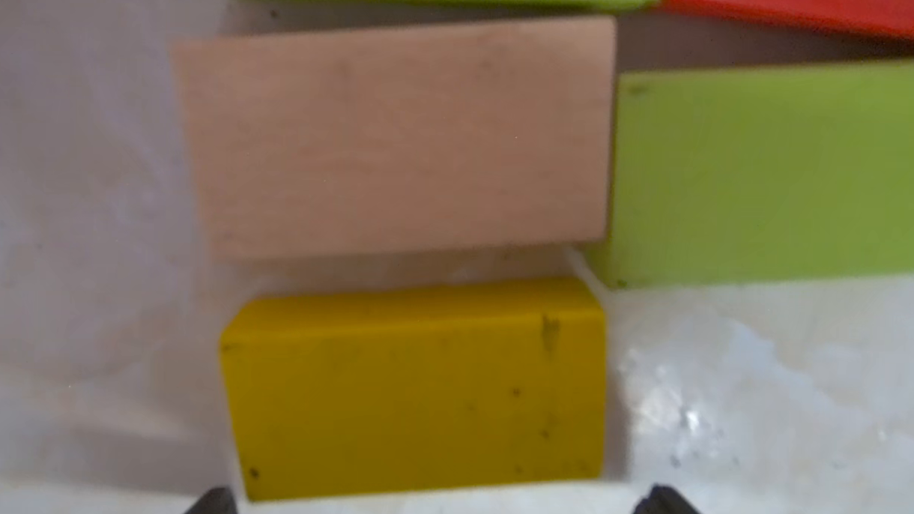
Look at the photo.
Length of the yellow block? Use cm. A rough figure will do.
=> I make the yellow block about 6 cm.
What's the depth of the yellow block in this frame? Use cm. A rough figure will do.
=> Depth: 8 cm.
